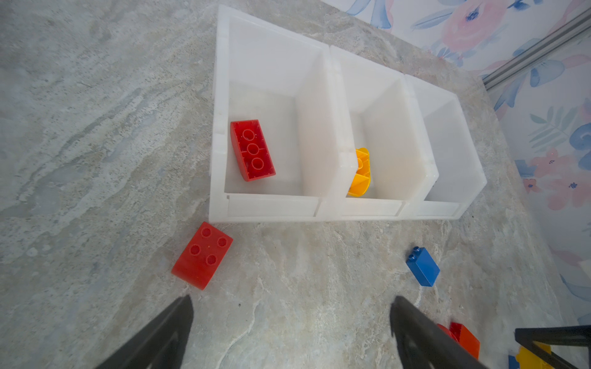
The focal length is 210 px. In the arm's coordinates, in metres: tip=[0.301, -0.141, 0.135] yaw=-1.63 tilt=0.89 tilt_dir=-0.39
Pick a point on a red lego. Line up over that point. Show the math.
Red lego: pixel (200, 259)
Where the gripper would land: (240, 290)
Offset right in the picture ≈ -0.040 m
Offset up in the picture ≈ 0.026 m
Picture right, in the arm's axes = (cos(yaw), sin(yaw)) = (cos(-1.63), sin(-1.63)) = (-0.059, -0.998)
Picture up, in the arm's axes = (-sin(yaw), cos(yaw)) = (0.998, -0.059)
Move = offset right × picture right + offset up × picture up = -0.040 × (-0.059, -0.998) + 0.026 × (0.998, -0.059) = (0.028, 0.038) m
New position = tip + move = (0.301, -0.141) + (0.028, 0.038) = (0.329, -0.103) m
Length of the move = √(0.028² + 0.038²) = 0.047 m
Already lined up (within 0.02 m)? 0.047 ≥ 0.02, so no
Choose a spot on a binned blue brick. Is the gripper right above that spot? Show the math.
Binned blue brick: pixel (421, 264)
Where the gripper would land: (240, 290)
Offset right in the picture ≈ 0.242 m
Offset up in the picture ≈ 0.022 m
Picture right, in the arm's axes = (cos(yaw), sin(yaw)) = (cos(-1.63), sin(-1.63)) = (-0.059, -0.998)
Picture up, in the arm's axes = (-sin(yaw), cos(yaw)) = (0.998, -0.059)
Move = offset right × picture right + offset up × picture up = 0.242 × (-0.059, -0.998) + 0.022 × (0.998, -0.059) = (0.008, -0.243) m
New position = tip + move = (0.301, -0.141) + (0.008, -0.243) = (0.309, -0.384) m
Length of the move = √(0.008² + (-0.243)²) = 0.243 m
Lined up (within 0.02 m)? 0.243 ≥ 0.02, so no
